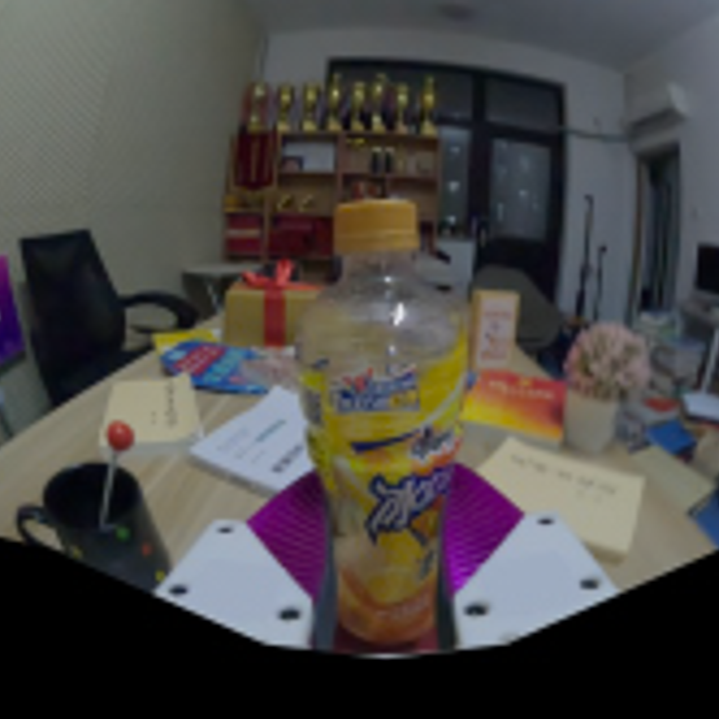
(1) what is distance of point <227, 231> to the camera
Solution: It's 307.0 cm away.
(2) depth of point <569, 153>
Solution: 282.3 cm or so.
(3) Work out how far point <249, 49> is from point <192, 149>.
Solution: It comes to 131.8 cm.
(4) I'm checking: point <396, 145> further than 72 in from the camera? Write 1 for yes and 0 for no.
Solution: 1
